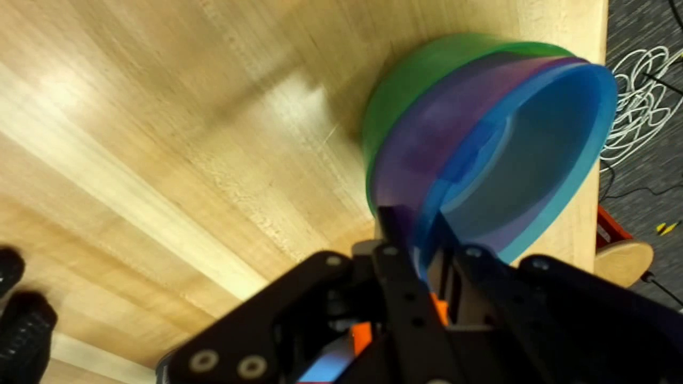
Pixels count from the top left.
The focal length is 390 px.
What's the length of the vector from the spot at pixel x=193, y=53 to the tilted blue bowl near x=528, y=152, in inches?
~6.9 inches
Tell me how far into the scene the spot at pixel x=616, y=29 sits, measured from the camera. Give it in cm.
The depth is 145.3 centimeters.
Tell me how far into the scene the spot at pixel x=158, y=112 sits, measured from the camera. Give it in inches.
The camera is 7.3 inches from the spot at pixel x=158, y=112.
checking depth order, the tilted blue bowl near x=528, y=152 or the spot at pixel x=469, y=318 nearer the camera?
The spot at pixel x=469, y=318 is closer to the camera.
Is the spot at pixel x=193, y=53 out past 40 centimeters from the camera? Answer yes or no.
No
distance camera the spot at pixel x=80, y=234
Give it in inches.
The spot at pixel x=80, y=234 sits about 8.7 inches away.
